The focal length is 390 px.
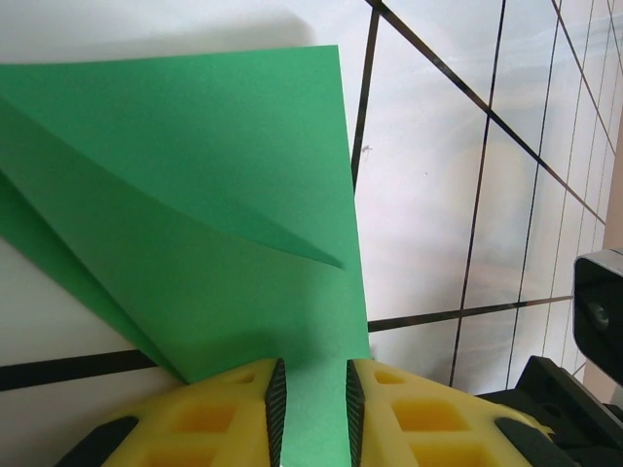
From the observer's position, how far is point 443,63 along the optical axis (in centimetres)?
14.9

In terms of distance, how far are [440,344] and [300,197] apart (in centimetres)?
11.9

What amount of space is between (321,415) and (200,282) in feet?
0.18

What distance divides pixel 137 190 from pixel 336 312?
61 millimetres

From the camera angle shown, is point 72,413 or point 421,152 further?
point 421,152

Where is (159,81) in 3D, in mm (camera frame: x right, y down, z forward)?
(-27, -27, 68)

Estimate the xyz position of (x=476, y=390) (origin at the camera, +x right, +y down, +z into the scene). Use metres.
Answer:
(0.095, 0.088, 0.217)

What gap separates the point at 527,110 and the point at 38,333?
10.28 inches

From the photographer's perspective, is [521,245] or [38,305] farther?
[521,245]

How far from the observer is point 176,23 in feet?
0.24

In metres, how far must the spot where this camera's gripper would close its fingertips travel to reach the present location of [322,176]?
0.05

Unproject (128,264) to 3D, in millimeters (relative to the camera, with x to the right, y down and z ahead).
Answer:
(-32, 5, 67)

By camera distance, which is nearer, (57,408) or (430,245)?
(57,408)

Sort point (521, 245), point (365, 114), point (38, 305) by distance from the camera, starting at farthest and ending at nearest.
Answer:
1. point (521, 245)
2. point (365, 114)
3. point (38, 305)

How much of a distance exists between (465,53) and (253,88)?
12.3cm

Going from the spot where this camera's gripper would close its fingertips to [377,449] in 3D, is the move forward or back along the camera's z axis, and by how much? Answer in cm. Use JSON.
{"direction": "back", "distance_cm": 3.4}

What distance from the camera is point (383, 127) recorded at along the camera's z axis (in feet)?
0.41

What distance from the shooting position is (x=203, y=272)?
77 millimetres

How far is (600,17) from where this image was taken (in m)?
0.36

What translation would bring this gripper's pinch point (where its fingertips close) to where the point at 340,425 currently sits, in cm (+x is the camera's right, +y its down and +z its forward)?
(0.7, 2.0, 1.6)

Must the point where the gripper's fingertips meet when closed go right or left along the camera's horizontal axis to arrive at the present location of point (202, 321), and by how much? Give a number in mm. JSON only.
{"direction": "left", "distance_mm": 23}

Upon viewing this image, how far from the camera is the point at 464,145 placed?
0.560 feet

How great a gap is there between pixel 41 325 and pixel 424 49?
141 mm

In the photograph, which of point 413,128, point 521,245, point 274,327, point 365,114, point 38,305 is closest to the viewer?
point 38,305

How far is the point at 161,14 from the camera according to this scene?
7.0 cm

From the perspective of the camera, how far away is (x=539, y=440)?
57 mm

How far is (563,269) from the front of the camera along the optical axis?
36.0 centimetres
